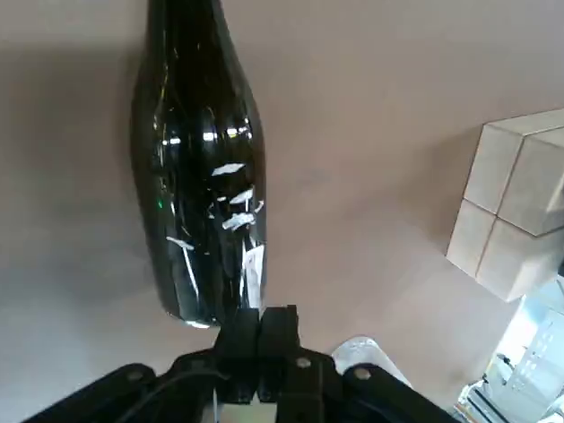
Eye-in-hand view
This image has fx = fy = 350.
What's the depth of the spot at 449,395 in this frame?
From the viewpoint of this photo, the spot at 449,395 is 30.7 inches away.

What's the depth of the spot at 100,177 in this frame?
From the viewpoint of this photo, the spot at 100,177 is 9.6 inches away.

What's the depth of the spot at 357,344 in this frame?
From the viewpoint of this photo, the spot at 357,344 is 19.1 inches away.

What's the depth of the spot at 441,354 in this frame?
From the viewpoint of this photo, the spot at 441,354 is 25.4 inches away.

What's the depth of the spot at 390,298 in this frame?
From the viewpoint of this photo, the spot at 390,298 is 19.0 inches away.

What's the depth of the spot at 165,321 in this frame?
From the viewpoint of this photo, the spot at 165,321 is 13.0 inches away.

